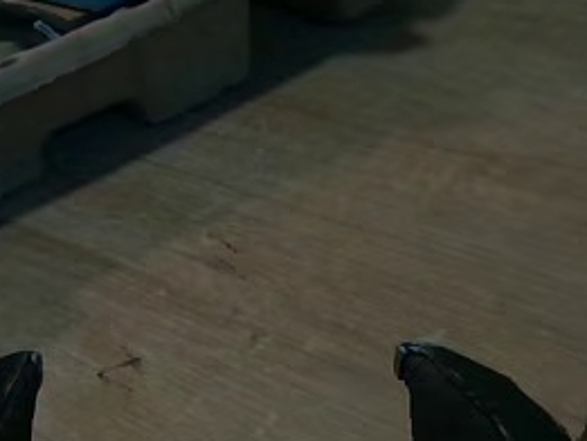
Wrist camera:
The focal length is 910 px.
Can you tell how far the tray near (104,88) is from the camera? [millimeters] 303 millimeters
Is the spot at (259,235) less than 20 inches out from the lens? yes
